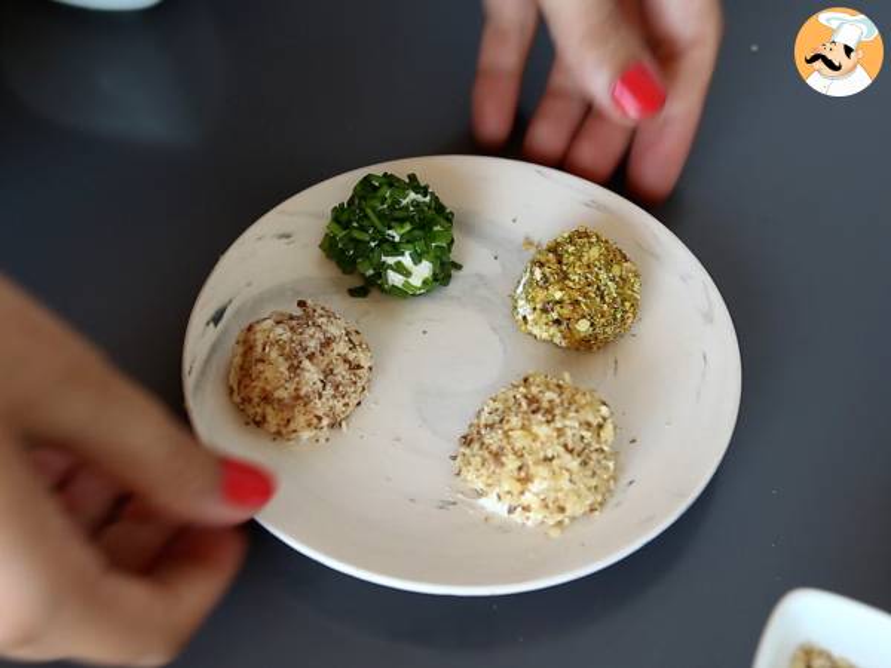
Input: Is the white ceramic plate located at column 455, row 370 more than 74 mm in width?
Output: Yep
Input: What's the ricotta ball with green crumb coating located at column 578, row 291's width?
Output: 42 mm
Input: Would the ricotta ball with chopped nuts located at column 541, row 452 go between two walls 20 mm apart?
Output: Nope
